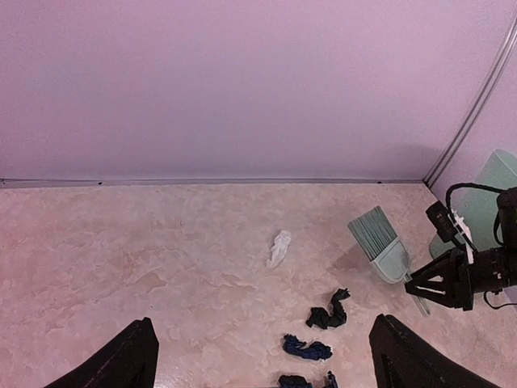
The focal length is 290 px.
- If you listed the objects in the order a Hebrew reader scans a line, which comes last, the green hand brush @ x=372, y=229 or the white scrap @ x=283, y=240?
- the white scrap
- If the green hand brush @ x=372, y=229 is the target, which direction of camera turn would correct the aim, left or right?
- right
